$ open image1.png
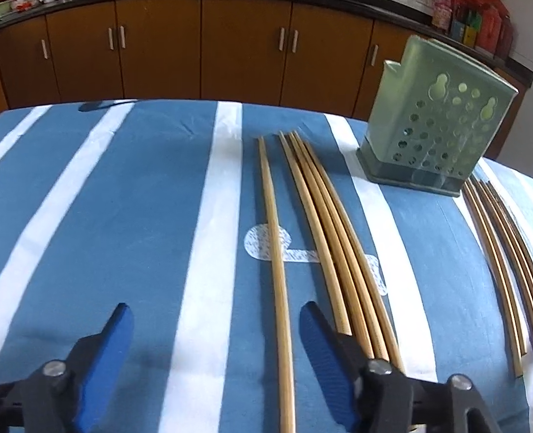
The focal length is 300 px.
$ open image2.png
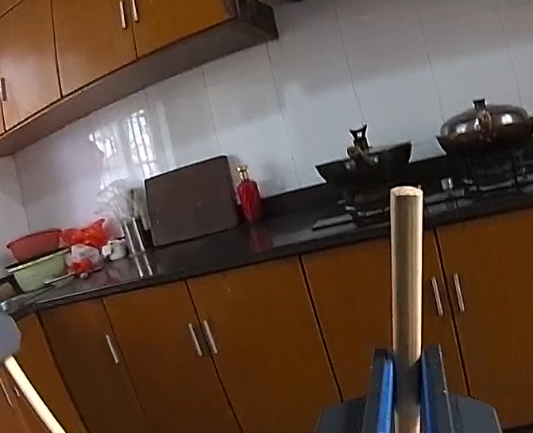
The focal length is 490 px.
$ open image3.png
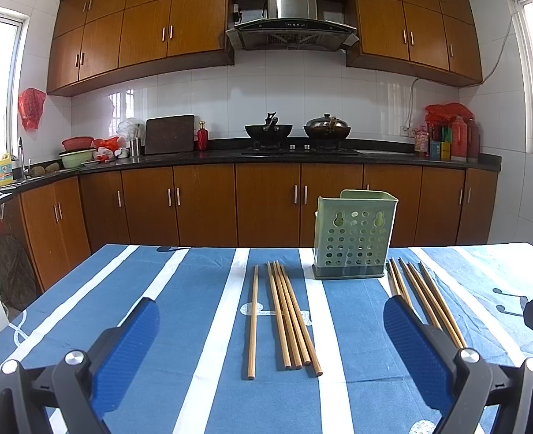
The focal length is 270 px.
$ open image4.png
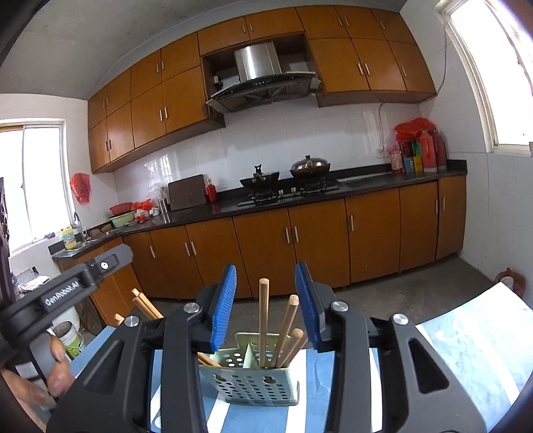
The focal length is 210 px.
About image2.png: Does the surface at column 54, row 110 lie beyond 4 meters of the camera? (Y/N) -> N
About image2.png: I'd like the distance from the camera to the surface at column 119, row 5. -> About 1.697 meters.
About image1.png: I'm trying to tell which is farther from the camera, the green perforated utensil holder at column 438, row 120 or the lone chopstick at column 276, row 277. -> The green perforated utensil holder sits farther back.
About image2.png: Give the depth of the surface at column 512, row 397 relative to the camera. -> I'd estimate 1.241 meters.
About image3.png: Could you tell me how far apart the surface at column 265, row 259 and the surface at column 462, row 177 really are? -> About 1.708 meters.
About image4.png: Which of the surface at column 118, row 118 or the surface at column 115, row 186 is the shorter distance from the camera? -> The surface at column 118, row 118, it seems.
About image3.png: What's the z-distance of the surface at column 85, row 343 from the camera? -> It's roughly 0.269 meters from the lens.
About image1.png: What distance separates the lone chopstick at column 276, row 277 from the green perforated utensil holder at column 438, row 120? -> About 0.202 meters apart.
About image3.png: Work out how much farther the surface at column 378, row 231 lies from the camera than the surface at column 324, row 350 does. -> About 0.138 meters.
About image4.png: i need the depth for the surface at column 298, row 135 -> About 1.757 meters.
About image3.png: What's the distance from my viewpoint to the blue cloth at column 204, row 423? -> Depth: 0.190 meters.
